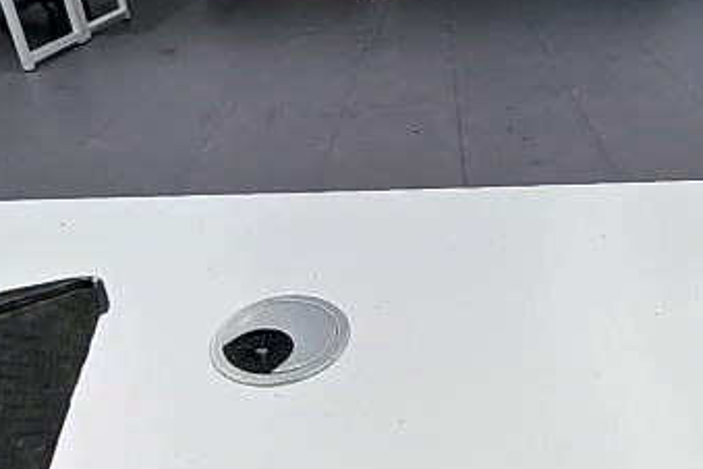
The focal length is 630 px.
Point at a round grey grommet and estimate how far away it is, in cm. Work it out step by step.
Position in the image: (280, 337)
Edges: (211, 356), (347, 326)
Size in pixels = √((347 - 211)² + (356 - 326)²) = 139 px
True size ≈ 5.9 cm
Depth = focal length × true size / size in pixels = 630 × 5.9 / 139 = 26.7 cm
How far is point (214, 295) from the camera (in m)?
0.306
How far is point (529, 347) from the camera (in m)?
0.265
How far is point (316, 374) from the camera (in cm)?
25.7
